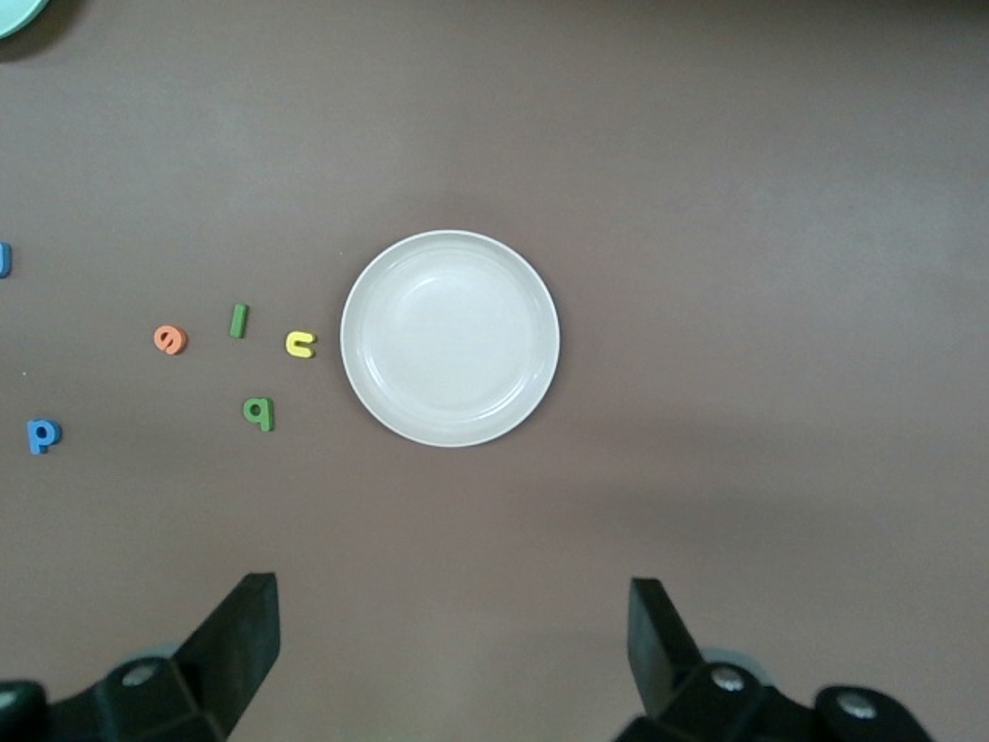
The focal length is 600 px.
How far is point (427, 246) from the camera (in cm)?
53.8
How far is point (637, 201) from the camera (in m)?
0.55
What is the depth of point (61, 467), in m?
0.58
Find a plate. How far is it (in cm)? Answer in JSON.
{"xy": [452, 325], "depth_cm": 55.9}
